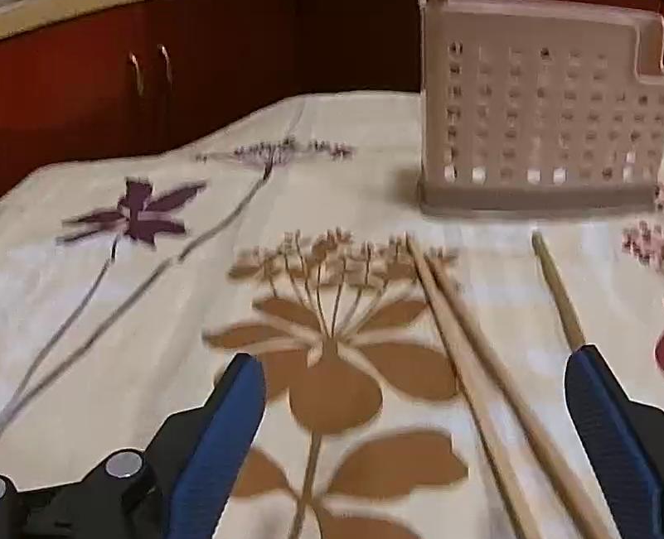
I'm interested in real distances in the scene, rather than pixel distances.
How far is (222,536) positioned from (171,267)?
0.640 feet

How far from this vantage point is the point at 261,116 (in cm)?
65.9

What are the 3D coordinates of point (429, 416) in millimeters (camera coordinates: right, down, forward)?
(41, 65, 213)

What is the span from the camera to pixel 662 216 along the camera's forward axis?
1.085ft

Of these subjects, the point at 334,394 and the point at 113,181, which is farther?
the point at 113,181

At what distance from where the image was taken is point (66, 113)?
0.685 metres

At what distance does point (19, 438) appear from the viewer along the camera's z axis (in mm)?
211

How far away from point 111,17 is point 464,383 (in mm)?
763

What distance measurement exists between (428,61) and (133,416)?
0.264 m

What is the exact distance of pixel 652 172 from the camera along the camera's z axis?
318 mm

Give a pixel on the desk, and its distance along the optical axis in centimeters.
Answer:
(35,267), 34.0 centimeters

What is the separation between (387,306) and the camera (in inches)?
10.97

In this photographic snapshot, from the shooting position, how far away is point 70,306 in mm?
299

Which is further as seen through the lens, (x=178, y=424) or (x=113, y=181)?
(x=113, y=181)

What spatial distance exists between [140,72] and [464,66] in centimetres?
63.3

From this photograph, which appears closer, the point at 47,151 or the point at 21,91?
the point at 21,91

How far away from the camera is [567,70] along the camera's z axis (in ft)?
0.907

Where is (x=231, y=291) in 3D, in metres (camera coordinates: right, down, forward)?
(-0.060, 0.014, 0.301)
